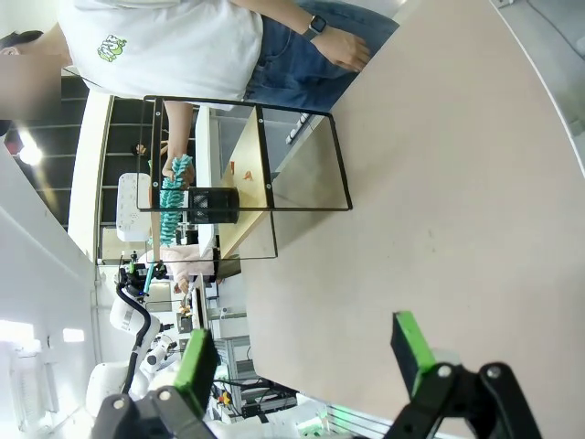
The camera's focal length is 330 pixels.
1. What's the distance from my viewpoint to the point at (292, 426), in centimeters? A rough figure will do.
93cm.
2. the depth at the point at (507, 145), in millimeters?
293mm.
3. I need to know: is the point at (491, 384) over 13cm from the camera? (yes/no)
No.
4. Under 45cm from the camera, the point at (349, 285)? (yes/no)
No.
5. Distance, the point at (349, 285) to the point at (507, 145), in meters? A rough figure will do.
0.38m.
